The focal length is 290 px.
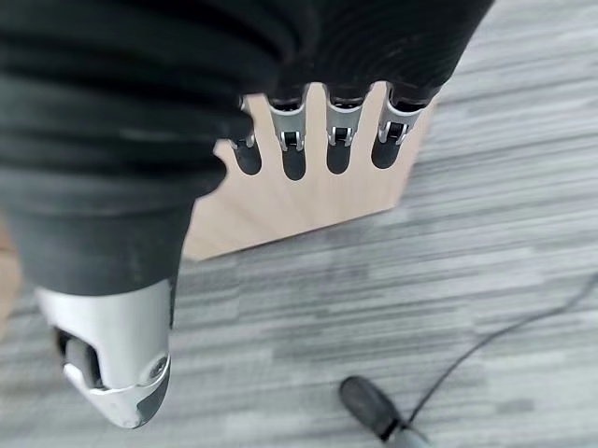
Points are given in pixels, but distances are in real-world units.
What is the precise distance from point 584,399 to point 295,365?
20.33 inches

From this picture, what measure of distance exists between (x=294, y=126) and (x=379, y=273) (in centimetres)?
52.9

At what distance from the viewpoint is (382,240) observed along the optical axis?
25.03 inches

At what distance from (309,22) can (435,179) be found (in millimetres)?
683

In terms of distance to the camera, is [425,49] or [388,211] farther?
[388,211]

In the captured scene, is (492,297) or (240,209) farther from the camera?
(492,297)

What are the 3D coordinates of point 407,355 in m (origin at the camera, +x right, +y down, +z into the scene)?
(0.240, 0.228, 0.575)

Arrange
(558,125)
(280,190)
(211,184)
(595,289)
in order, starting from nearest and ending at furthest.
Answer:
(211,184) → (280,190) → (595,289) → (558,125)

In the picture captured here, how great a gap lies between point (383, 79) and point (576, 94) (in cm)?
87.6

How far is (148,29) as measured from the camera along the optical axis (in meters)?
0.040

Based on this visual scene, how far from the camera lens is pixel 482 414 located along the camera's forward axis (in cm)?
53.2

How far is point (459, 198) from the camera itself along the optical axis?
0.629 m

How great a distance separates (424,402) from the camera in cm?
55.2

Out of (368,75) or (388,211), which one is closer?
(368,75)

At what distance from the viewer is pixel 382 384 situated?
1.873 ft

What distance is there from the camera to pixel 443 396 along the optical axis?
21.62 inches

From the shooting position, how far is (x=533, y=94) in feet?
2.152

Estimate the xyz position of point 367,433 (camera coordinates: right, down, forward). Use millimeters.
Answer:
(157, 368, 556)

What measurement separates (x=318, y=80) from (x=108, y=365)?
0.300 feet

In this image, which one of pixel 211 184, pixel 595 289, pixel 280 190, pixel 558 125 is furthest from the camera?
pixel 558 125

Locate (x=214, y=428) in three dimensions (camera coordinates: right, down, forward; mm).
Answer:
(-141, 388, 601)

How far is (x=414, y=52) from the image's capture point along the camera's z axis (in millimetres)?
68

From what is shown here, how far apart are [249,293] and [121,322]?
59.8 centimetres
